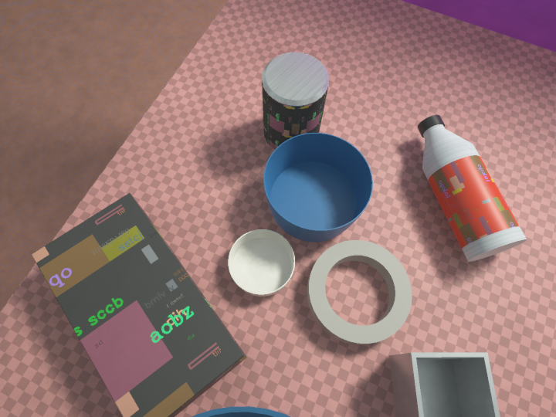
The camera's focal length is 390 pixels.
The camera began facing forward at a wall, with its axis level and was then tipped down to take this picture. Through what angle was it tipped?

roughly 67°

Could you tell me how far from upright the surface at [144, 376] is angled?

roughly 90°

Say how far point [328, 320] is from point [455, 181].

roughly 8.3 inches

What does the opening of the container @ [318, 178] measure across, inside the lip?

roughly 4.7 inches

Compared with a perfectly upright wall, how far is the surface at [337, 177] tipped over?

roughly 90°

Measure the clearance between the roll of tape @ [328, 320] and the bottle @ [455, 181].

roughly 2.8 inches

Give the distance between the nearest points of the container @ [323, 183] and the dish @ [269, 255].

roughly 0.4 inches

